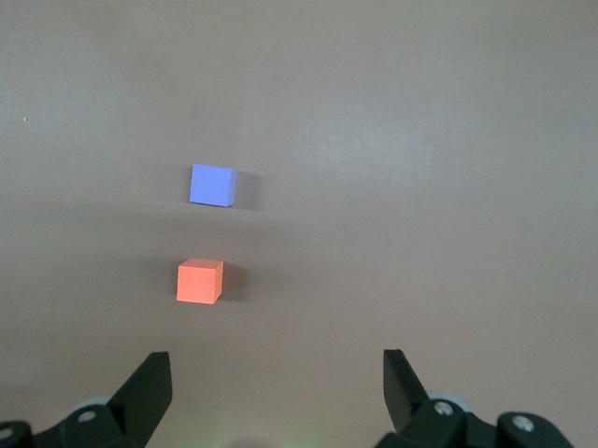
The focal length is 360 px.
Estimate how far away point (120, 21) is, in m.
0.597
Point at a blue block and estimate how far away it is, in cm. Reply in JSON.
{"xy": [212, 182], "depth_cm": 57.3}
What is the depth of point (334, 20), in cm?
59.3
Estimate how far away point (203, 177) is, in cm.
57.2
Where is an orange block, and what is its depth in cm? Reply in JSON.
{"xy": [200, 275], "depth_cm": 59.2}
